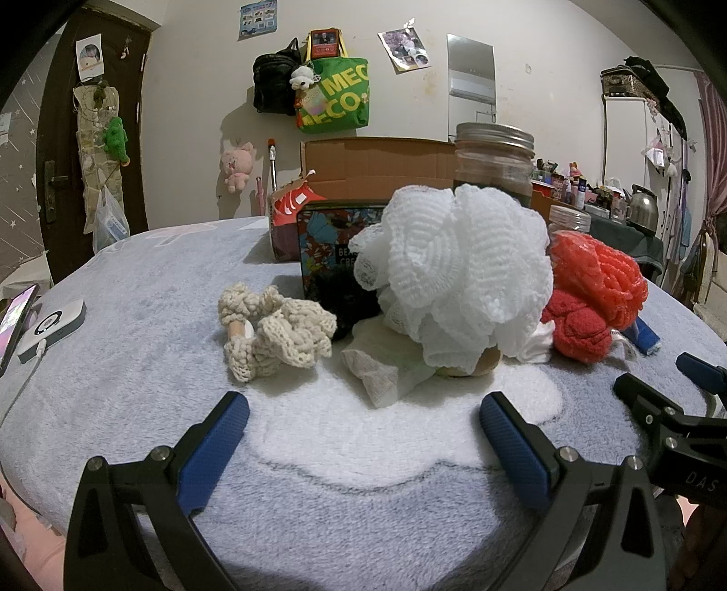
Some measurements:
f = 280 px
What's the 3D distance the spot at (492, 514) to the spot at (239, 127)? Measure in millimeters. That's roughly 1588 mm.
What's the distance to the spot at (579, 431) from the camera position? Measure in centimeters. It's about 8.6 cm away.
